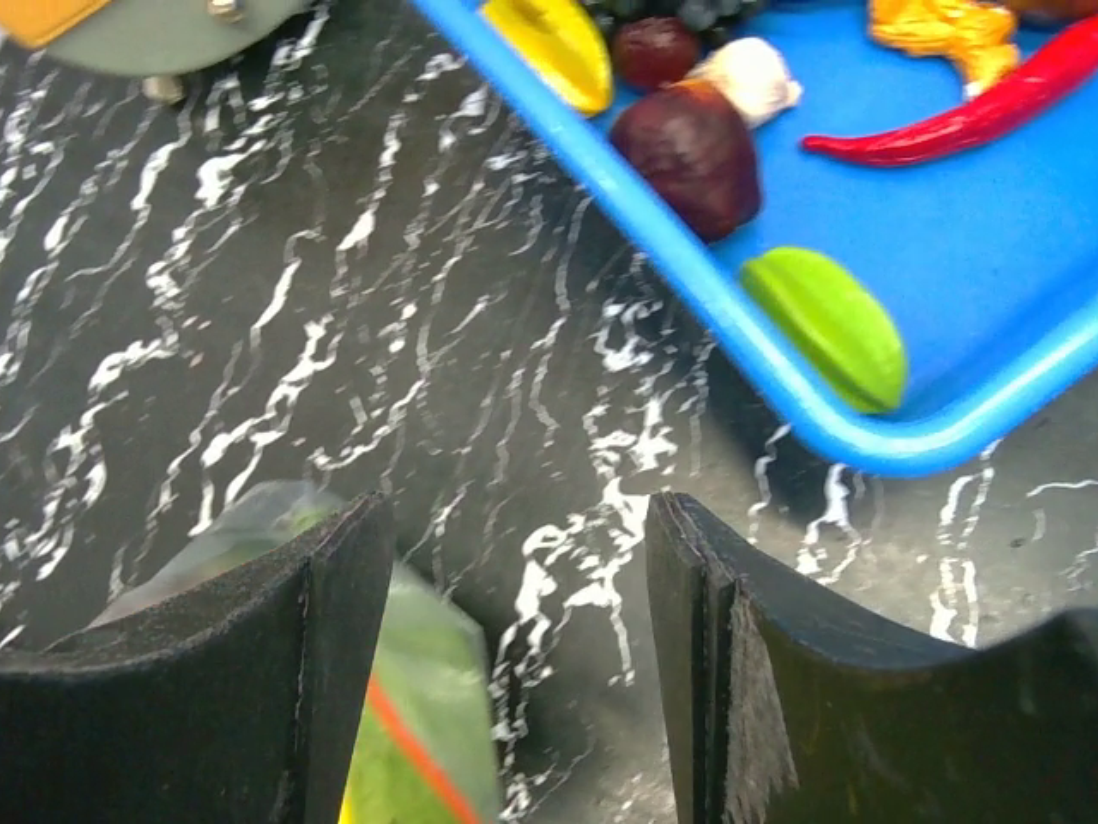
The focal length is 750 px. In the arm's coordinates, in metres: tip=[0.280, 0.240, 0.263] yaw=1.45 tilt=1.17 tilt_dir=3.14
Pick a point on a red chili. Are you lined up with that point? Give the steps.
Red chili: at (1085, 43)
Where the gripper would land if lowered vertically: (657, 583)
Gap right in the image ~ 0.229 m
Gap up in the image ~ 0.255 m
Image right, in the arm's axes = (cos(yaw), sin(yaw)) = (cos(1.45), sin(1.45)) = (0.121, 0.993)
Image up, in the arm's axes = (-sin(yaw), cos(yaw)) = (-0.993, 0.121)
Move = gap right * image right + gap up * image up = 0.229 * (0.121, 0.993) + 0.255 * (-0.993, 0.121) = (-0.226, 0.258) m
Goal = tip + move = (0.280, 0.240) + (-0.226, 0.258) = (0.054, 0.498) m
Length of the move = sqrt((-0.226)**2 + 0.258**2) = 0.343 m
Lined up (within 0.02 m)? 0.343 >= 0.02, so no
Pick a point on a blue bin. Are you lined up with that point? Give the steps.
Blue bin: at (1030, 244)
Where the gripper would land if lowered vertically: (657, 583)
Gap right in the image ~ 0.197 m
Gap up in the image ~ 0.163 m
Image right, in the arm's axes = (cos(yaw), sin(yaw)) = (cos(1.45), sin(1.45)) = (0.121, 0.993)
Image up, in the arm's axes = (-sin(yaw), cos(yaw)) = (-0.993, 0.121)
Move = gap right * image right + gap up * image up = 0.197 * (0.121, 0.993) + 0.163 * (-0.993, 0.121) = (-0.138, 0.215) m
Goal = tip + move = (0.280, 0.240) + (-0.138, 0.215) = (0.142, 0.455) m
Length of the move = sqrt((-0.138)**2 + 0.215**2) = 0.255 m
Lined up (within 0.02 m)? 0.255 >= 0.02, so no
